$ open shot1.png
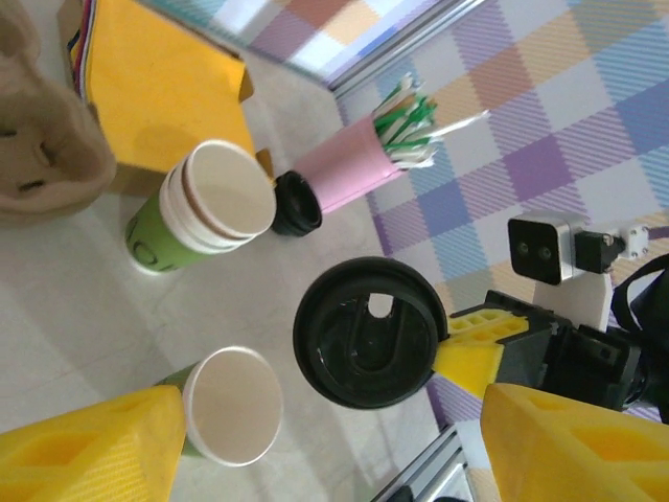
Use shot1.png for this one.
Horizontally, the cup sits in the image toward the left.
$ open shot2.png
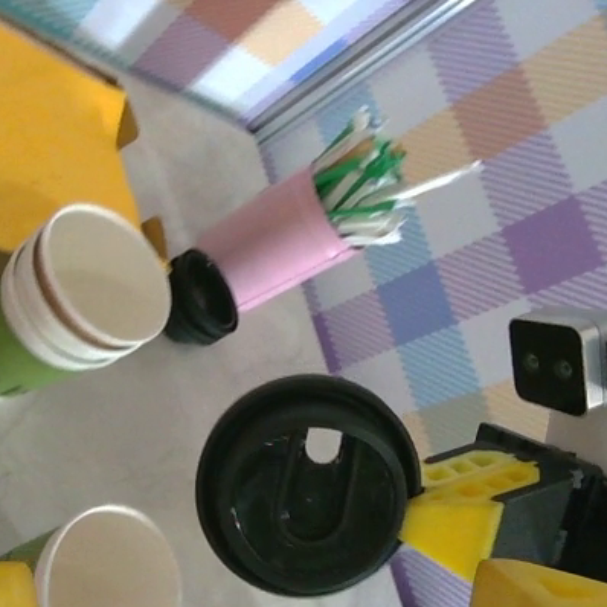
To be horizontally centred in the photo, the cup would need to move right.
